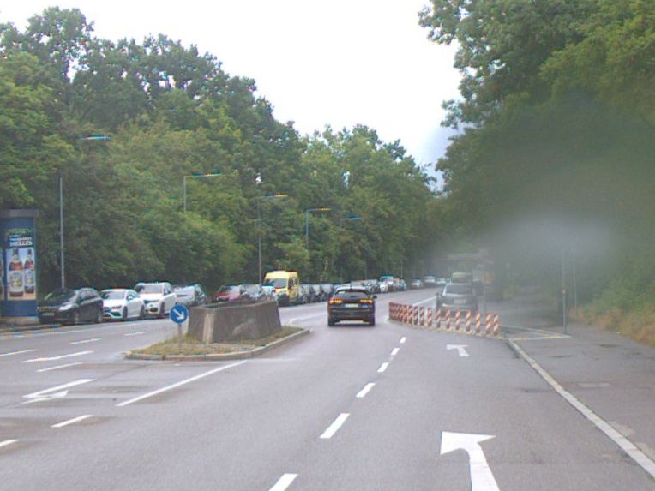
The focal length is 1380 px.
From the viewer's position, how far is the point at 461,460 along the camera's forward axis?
13051 millimetres

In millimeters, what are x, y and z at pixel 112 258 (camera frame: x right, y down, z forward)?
(-11465, 667, 75737)

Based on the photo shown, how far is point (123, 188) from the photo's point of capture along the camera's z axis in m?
76.7

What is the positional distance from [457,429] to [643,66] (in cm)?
1240

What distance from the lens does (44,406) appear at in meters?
19.7

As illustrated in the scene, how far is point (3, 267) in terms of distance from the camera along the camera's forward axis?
174ft

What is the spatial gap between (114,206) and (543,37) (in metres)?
25.8

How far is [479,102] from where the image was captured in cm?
7957

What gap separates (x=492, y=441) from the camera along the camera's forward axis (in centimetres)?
1475

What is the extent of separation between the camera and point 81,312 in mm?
57789

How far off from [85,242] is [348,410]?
5089 centimetres

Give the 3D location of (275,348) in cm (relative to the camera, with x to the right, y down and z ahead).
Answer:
(-132, 252, 3567)

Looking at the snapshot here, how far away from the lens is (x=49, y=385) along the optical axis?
23464mm

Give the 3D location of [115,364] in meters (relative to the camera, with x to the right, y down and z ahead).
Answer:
(-4.43, 2.39, 29.42)

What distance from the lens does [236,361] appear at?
30877 millimetres
